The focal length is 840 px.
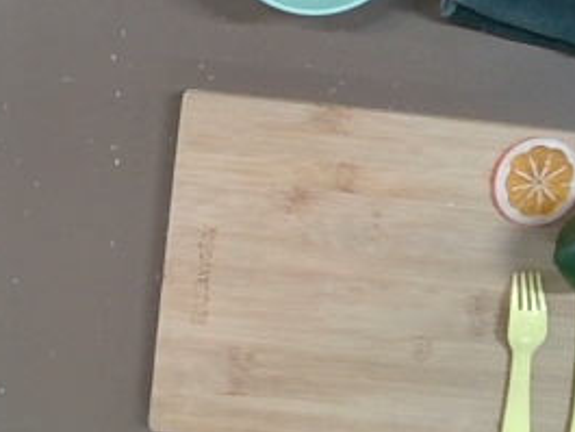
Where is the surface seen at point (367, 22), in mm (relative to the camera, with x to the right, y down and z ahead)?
(50, -124, 541)

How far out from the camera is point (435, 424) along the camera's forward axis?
60.4 centimetres

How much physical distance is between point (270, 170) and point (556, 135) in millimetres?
185

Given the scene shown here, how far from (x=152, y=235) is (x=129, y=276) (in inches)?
1.33

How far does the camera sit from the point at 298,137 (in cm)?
54.1

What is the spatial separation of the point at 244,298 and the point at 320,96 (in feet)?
0.47

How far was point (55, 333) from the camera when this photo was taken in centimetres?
57.3

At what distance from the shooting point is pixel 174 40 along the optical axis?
0.53 m

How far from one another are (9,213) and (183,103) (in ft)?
0.46

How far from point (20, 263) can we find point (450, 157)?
0.29 m

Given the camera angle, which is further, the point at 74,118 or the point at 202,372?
the point at 202,372

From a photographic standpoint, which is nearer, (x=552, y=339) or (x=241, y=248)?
(x=241, y=248)

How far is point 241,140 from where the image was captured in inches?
21.16

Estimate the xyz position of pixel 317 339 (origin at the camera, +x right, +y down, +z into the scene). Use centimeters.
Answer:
(1.9, 8.3, 57.9)

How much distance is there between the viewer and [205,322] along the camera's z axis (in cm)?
56.8

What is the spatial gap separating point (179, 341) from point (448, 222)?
195 mm

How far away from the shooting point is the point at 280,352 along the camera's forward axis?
579mm

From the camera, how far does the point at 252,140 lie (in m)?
0.54

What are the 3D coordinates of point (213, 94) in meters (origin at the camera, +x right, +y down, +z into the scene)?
(-0.048, -0.077, 0.529)

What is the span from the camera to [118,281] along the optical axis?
0.57m
